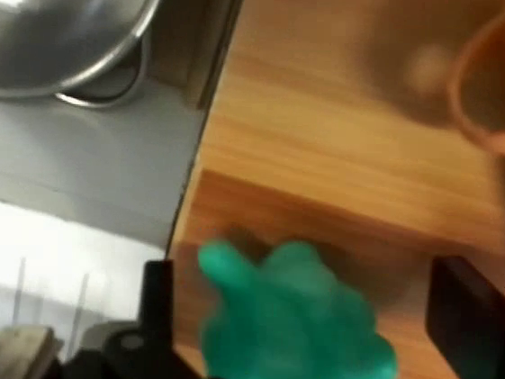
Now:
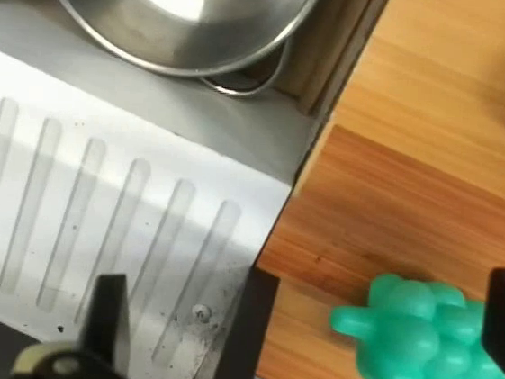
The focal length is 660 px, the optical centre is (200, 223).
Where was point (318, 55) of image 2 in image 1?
[194, 38]
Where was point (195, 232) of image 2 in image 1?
[61, 311]
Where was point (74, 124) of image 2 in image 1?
out of view
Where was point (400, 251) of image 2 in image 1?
hidden
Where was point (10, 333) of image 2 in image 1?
out of view
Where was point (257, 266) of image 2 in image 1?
hidden
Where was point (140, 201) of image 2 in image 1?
out of view
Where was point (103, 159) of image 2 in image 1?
out of view
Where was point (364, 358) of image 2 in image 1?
out of view
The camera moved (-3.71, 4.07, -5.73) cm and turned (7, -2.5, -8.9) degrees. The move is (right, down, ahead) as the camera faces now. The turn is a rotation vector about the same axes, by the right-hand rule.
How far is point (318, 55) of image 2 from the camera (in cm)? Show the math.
Match in image 1: (194, 38)
Lens distortion: small
With the camera's turn undone = (194, 38) rotated by (-7, 2.5, 8.9) degrees = (244, 125)
Disparity in x = 244 - 318 = -74 px
Pixels from centre = 244 - 200 = 44 px
Depth = (focal length × move right - pixels from centre × move ahead) / disparity = (660 × (-3.71) - 44 × (-5.73)) / (-74) = (-2448.6 - (-252.12)) / (-74) = -2196.48 / (-74) = 29.7 cm
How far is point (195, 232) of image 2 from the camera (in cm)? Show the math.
Match in image 1: (61, 311)
Lens distortion: small
With the camera's turn undone = (61, 311) rotated by (-7, 2.5, 8.9) degrees = (70, 372)
Disparity in y = 372 - 232 = 140 px
Pixels from centre = 372 - 223 = 149 px
Depth = (focal length × move down - pixels from centre × move ahead) / disparity = (660 × 4.07 - 149 × (-5.73)) / 140 = (2686.2 - (-853.77)) / 140 = 3539.97 / 140 = 25.3 cm
